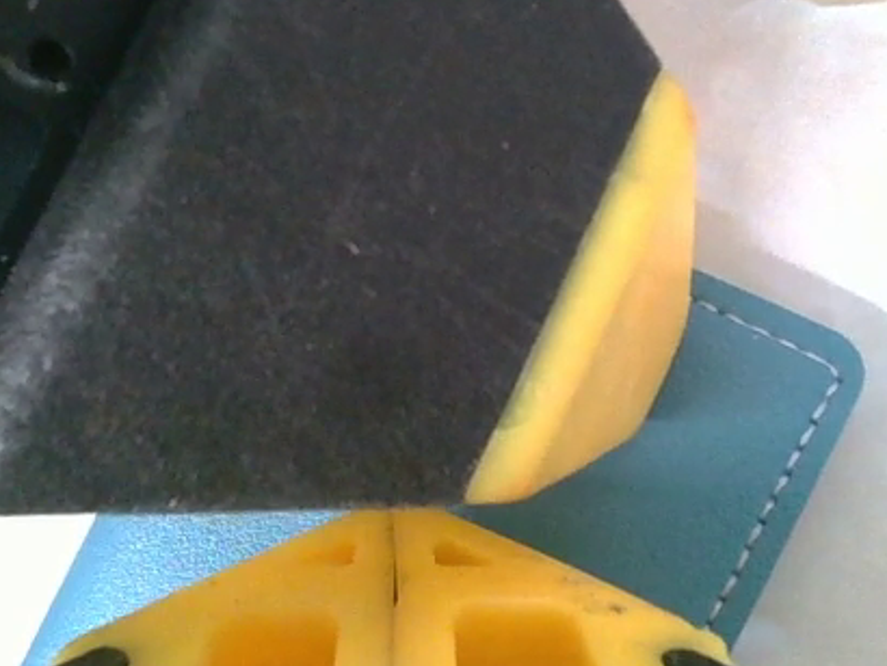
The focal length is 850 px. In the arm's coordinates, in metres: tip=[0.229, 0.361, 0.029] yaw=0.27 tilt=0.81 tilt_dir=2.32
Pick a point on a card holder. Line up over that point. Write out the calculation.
Card holder: at (753, 444)
Spot straight below the gripper: (473, 538)
Offset right in the picture ≈ 0.037 m
Offset up in the picture ≈ 0.013 m
Picture right, in the arm's axes = (cos(yaw), sin(yaw)) = (cos(0.27), sin(0.27)) = (0.964, 0.267)
Picture up, in the arm's axes = (-sin(yaw), cos(yaw)) = (-0.267, 0.964)
Move = offset right × picture right + offset up × picture up = 0.037 × (0.964, 0.267) + 0.013 × (-0.267, 0.964) = (0.032, 0.022) m
Target = tip + move = (0.229, 0.361) + (0.032, 0.022) = (0.261, 0.383) m
Length of the move = √(0.032² + 0.022²) = 0.039 m
Lined up to begin with (within 0.02 m)? 0.039 ≥ 0.02, so no
